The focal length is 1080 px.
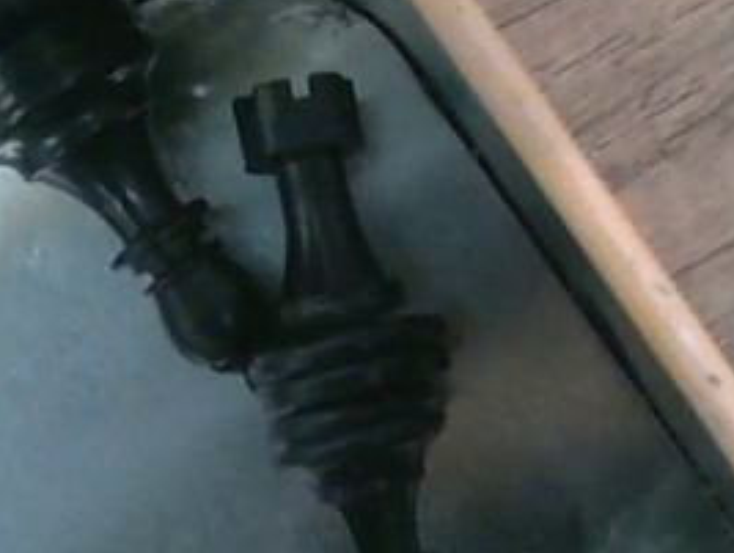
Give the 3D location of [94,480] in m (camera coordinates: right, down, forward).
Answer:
(-0.027, 0.020, 0.108)

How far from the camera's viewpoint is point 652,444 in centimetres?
10.2

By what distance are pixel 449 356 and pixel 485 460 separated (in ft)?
0.04

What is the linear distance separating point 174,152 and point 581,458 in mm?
49

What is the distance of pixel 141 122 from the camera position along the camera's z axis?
0.10 m

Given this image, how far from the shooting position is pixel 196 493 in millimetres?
107

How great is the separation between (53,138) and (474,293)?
0.04 meters

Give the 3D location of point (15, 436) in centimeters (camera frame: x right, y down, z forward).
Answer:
(-3.5, 1.6, 10.9)

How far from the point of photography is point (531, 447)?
0.338ft

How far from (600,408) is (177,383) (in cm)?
4.1

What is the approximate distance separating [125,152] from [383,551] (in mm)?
41

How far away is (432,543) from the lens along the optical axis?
0.10m

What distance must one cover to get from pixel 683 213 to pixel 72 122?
0.191 feet

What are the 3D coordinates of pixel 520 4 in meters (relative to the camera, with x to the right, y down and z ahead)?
(0.016, -0.028, 0.107)

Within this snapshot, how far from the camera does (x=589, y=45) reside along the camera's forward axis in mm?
106

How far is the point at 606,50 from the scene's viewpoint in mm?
106

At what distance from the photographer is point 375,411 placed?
0.302 feet

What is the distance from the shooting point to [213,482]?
0.11m
